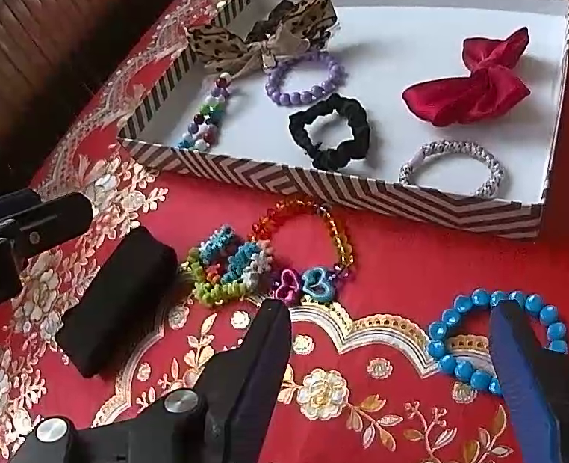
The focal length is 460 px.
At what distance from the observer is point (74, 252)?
1.232 feet

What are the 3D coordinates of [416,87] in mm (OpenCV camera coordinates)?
(85, -95, 285)

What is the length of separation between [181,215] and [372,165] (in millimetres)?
148

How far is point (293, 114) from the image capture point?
1.049 feet

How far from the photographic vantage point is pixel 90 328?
287 millimetres

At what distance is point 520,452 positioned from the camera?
172 mm

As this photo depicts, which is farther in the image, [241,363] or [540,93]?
[540,93]

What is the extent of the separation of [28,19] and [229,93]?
0.39m

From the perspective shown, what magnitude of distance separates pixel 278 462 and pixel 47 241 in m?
0.15

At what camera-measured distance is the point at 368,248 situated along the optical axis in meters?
0.26

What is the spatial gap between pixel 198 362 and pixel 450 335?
148mm

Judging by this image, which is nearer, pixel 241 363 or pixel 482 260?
pixel 241 363

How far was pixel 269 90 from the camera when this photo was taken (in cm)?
36.6

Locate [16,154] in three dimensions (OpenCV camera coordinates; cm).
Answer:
(-39.2, -9.8, 57.5)

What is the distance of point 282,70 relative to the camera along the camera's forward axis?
14.99 inches

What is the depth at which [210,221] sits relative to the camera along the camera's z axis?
1.069 ft

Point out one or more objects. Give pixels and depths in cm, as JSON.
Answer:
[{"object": "tray", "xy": [349, 187], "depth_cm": 25.4}]

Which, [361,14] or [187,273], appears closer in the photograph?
[187,273]
